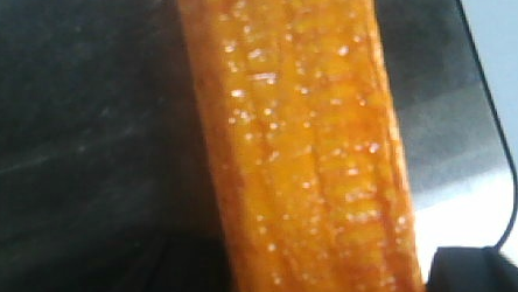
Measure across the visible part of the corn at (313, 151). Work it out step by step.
Physical size ≈ 3.5 cm
Opposite edges: (211, 169), (400, 136)
Size in the image = sqrt((400 - 211)^2 + (169 - 136)^2) = 192 px
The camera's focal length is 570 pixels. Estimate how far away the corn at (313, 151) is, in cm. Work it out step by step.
Distance from the camera = focal length * physical size / size in the image = 570 * 3.5 / 192 = 10.4 cm
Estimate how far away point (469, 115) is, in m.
0.16
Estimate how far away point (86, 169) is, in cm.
12.5
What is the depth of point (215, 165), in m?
0.10
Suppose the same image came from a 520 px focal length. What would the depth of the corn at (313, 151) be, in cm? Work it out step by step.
Distance from the camera = focal length * physical size / size in the image = 520 * 3.5 / 192 = 9.5 cm
